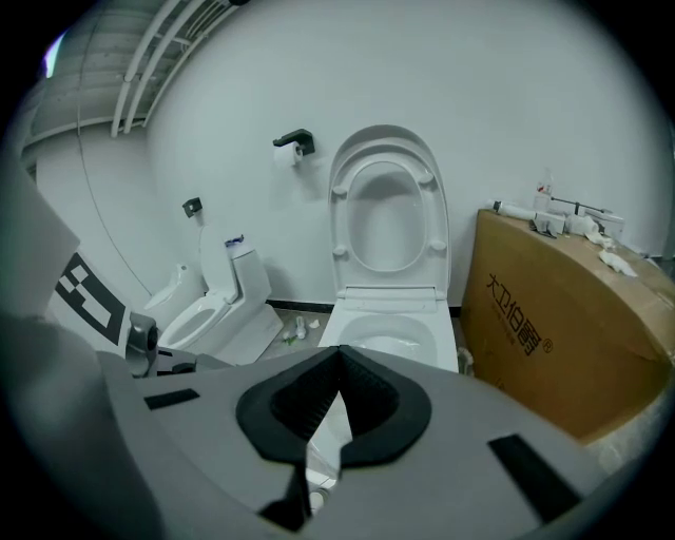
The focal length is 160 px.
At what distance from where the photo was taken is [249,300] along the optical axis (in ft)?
2.709

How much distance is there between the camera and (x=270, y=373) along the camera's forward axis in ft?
0.205

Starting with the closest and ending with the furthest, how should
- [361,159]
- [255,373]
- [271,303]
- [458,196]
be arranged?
1. [255,373]
2. [361,159]
3. [458,196]
4. [271,303]

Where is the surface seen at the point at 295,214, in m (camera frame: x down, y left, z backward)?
(-0.308, 0.254, -0.868)

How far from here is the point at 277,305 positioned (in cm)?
130.5

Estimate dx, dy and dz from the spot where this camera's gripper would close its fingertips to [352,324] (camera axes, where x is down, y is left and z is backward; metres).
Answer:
(0.126, -0.047, -0.384)

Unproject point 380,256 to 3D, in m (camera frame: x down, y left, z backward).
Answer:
(-0.039, -0.136, -0.531)

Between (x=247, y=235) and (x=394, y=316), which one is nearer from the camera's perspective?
(x=394, y=316)

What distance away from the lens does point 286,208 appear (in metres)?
0.867

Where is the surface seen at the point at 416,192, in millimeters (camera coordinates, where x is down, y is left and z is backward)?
(-237, -237, -443)

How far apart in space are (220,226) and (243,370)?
144.3 centimetres

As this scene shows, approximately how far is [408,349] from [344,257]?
1.256 ft

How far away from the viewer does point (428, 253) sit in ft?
1.440

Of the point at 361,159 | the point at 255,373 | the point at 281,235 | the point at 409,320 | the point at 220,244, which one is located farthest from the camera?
the point at 281,235

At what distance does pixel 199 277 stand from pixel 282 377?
1.948 m

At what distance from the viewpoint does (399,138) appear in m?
0.391

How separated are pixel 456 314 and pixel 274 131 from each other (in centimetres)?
149.8

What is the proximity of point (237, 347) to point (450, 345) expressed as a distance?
1017mm

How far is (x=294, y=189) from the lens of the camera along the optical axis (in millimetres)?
800

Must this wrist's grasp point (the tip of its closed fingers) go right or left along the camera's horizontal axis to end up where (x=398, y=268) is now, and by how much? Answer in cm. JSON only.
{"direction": "right", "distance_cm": 18.4}

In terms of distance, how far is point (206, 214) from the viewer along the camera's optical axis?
109.7cm

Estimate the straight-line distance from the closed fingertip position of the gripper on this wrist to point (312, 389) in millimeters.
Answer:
38

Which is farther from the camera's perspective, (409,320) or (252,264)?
(252,264)

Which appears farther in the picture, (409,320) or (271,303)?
(271,303)

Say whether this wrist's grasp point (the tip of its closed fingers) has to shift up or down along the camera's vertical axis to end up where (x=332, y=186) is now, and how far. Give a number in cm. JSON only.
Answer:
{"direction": "up", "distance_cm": 30.2}

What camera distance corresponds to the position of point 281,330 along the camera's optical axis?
108.8 centimetres

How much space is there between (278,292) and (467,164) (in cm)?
142.6
